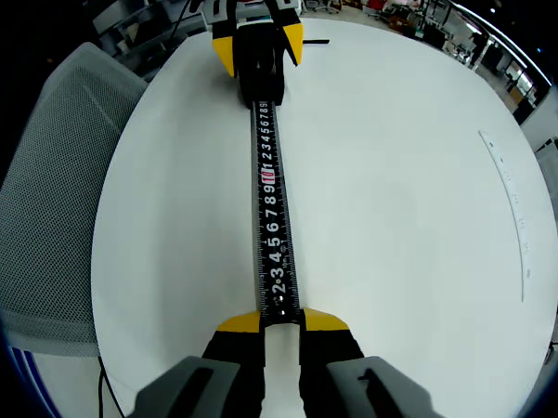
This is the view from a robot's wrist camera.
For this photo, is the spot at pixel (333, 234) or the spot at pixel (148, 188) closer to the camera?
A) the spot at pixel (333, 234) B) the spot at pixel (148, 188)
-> A) the spot at pixel (333, 234)
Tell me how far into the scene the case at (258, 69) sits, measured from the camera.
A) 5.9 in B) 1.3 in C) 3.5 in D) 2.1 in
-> A) 5.9 in
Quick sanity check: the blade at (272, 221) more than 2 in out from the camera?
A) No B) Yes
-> B) Yes
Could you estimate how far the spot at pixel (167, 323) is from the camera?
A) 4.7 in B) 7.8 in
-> A) 4.7 in
